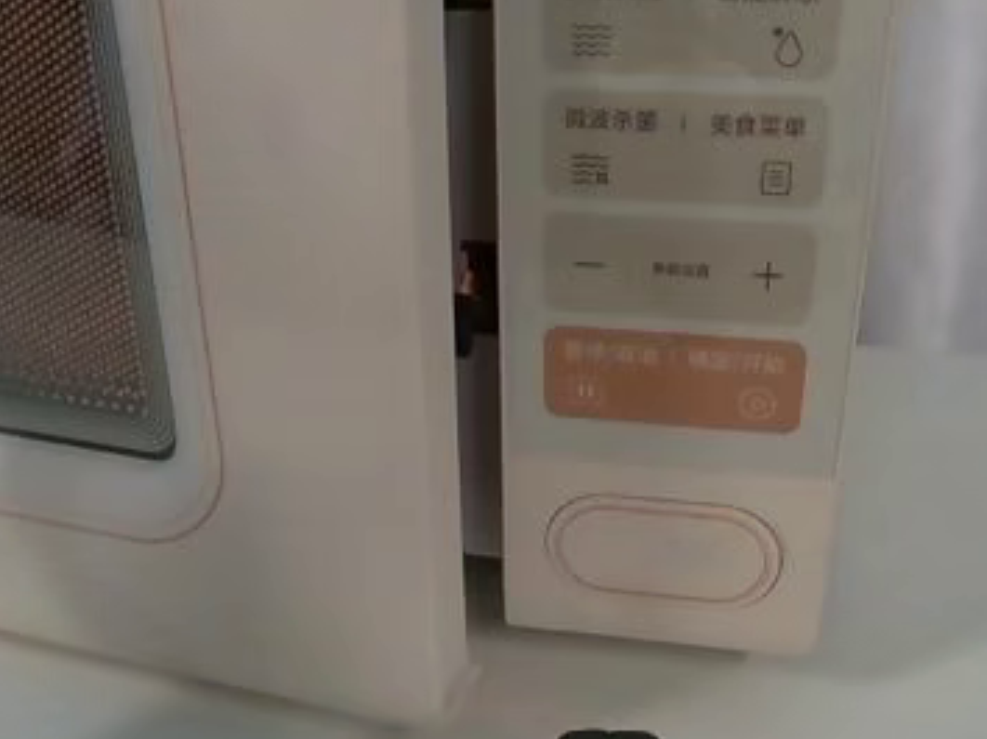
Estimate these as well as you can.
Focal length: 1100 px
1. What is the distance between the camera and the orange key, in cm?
24.8
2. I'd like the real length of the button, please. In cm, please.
5.7
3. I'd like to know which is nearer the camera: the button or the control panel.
control panel
